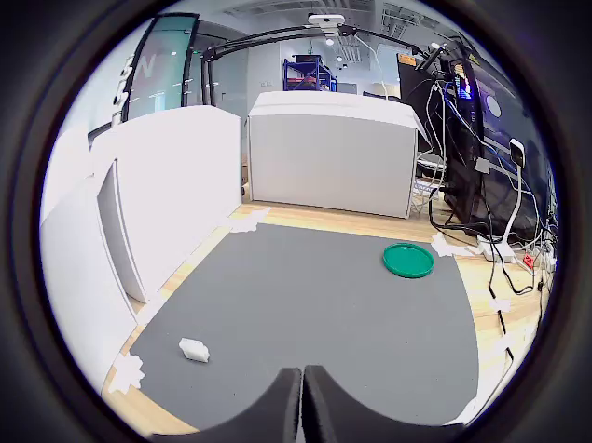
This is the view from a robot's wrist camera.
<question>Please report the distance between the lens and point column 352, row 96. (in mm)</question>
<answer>472 millimeters.</answer>
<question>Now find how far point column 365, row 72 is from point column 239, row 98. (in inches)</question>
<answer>105.3 inches or so.</answer>
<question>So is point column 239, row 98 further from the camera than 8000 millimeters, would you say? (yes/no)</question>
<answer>no</answer>
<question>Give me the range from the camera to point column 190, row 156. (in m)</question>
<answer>Its depth is about 0.357 meters.</answer>
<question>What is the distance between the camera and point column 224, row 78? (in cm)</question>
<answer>I'd say 375.9 centimeters.</answer>
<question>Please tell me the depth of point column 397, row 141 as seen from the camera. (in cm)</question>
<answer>Somewhere near 43.7 centimeters.</answer>
